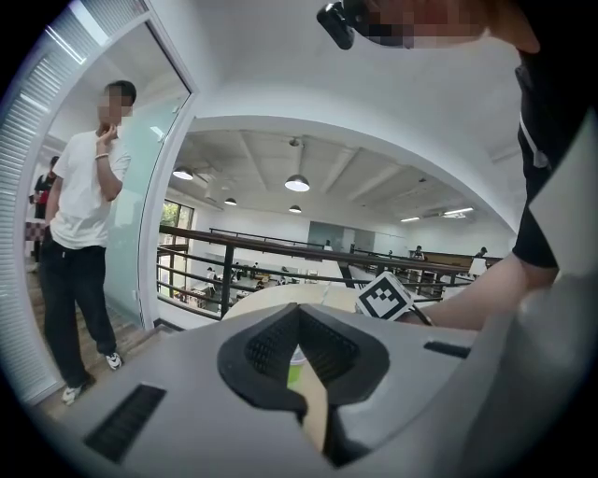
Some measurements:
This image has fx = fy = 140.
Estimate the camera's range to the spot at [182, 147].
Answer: The spot at [182, 147] sits about 2.65 meters away.
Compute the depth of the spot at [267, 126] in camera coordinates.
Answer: The depth is 1.16 meters.
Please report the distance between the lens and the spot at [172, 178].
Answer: It's about 2.97 meters away.
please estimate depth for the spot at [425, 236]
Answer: Around 5.93 meters.
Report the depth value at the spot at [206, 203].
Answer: It's about 5.07 meters away.
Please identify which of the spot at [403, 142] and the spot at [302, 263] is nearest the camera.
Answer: The spot at [403, 142] is closer to the camera.
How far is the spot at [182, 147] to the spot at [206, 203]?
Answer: Somewhere around 2.72 meters.
